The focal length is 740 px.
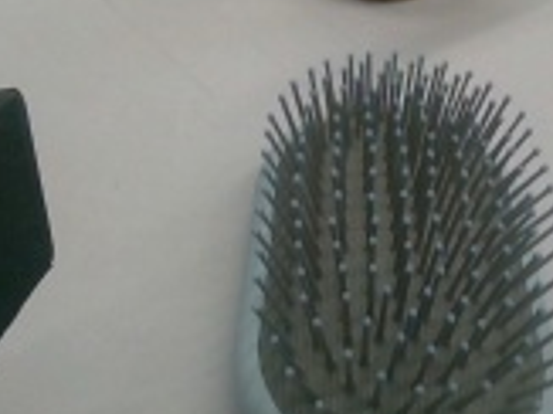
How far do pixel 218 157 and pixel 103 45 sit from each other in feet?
0.23

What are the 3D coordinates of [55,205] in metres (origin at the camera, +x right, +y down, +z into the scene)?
(-0.058, -0.001, 0.206)

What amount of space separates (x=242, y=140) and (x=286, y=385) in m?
0.10

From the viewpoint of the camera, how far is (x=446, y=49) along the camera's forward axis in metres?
0.27

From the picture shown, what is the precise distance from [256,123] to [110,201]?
0.171 ft

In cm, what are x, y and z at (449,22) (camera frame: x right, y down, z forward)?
(6.8, -7.3, 28.0)

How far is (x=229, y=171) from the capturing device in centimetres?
21.7

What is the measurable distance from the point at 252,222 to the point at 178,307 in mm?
31

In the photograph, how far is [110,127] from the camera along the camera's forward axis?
0.23 meters

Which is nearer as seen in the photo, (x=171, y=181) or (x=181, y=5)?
(x=171, y=181)

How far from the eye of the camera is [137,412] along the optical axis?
16.6 cm

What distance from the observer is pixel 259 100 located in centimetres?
24.0

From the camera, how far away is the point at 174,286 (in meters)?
0.19

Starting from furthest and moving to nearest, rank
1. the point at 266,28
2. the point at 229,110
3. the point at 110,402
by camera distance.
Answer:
the point at 266,28
the point at 229,110
the point at 110,402

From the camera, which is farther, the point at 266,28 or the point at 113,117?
the point at 266,28

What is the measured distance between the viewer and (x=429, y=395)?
0.466 ft

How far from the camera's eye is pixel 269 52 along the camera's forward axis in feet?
0.85

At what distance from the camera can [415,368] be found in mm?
143

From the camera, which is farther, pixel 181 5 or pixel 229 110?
pixel 181 5

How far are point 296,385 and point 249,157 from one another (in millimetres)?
91

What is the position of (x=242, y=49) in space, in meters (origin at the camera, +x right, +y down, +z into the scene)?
(-0.011, -0.056, 0.259)

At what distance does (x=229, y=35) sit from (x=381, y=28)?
0.06m

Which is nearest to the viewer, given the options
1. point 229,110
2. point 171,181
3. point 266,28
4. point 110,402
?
point 110,402
